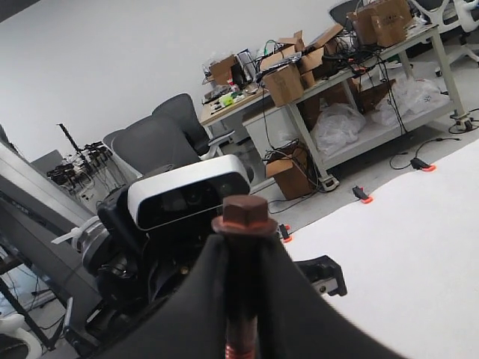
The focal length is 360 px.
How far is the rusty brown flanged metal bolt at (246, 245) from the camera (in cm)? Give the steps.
True span ≈ 4.2 cm
Opposite edges: (241, 195), (255, 333)
Apparent span = √((255 - 241)² + (333 - 195)²) = 139 px
Distance = focal length · true span / apparent span = 360 · 4.2 / 139 = 10.9 cm
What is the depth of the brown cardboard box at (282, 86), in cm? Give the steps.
True span ≈ 19.5 cm
Opposite edges: (269, 92), (300, 78)
Apparent span = √((300 - 269)² + (92 - 78)²) = 34 px
Distance = focal length · true span / apparent span = 360 · 19.5 / 34 = 206.5 cm
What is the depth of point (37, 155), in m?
3.778
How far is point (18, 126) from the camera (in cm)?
368.1
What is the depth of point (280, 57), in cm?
244.9
